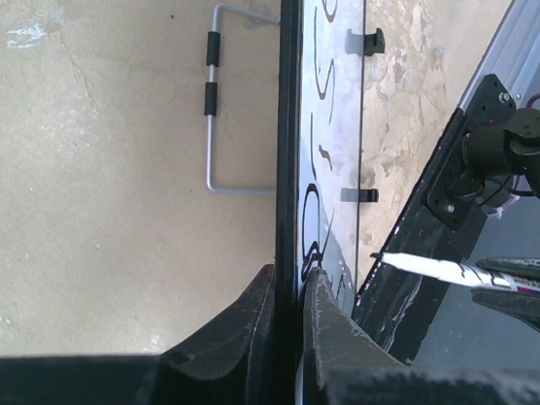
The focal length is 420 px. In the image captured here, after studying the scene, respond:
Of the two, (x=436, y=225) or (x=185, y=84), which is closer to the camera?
(x=185, y=84)

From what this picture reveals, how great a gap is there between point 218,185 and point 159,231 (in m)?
0.060

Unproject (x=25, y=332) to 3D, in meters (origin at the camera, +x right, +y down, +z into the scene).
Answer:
(-0.166, 0.089, 0.302)

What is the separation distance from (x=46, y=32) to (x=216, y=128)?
131 millimetres

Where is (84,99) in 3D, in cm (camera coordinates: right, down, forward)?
(-13.1, -7.3, 31.0)

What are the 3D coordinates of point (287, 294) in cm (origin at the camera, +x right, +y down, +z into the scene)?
(0.5, 2.5, 11.2)

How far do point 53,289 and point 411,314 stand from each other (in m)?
0.352

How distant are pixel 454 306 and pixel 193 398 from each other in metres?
0.517

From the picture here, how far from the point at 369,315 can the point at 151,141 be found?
0.278 meters

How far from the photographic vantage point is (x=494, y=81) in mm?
505

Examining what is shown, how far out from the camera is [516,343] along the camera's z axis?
557mm

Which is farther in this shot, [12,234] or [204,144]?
[204,144]

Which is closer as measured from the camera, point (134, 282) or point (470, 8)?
point (134, 282)

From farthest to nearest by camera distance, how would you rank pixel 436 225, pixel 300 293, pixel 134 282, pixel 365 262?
1. pixel 436 225
2. pixel 365 262
3. pixel 134 282
4. pixel 300 293

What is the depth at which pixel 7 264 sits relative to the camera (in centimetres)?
29.5

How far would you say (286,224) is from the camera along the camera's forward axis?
113 millimetres

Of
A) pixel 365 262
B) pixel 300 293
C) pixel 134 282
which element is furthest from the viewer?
pixel 365 262

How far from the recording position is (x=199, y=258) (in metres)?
0.353

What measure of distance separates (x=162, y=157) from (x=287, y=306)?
0.818ft

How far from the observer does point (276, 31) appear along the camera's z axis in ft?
1.225

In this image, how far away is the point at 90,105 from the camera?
1.024 ft

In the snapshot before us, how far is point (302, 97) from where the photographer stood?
11.3cm

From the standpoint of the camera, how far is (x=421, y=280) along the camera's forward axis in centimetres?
46.3
